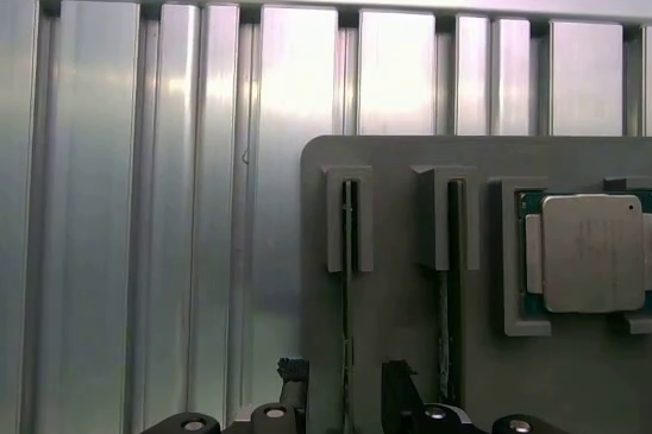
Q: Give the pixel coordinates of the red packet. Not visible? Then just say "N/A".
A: N/A
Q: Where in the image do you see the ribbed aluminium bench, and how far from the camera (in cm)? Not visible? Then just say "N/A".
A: (98, 241), 18 cm
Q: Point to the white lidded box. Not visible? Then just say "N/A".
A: N/A
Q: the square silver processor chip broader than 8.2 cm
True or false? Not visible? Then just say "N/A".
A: false
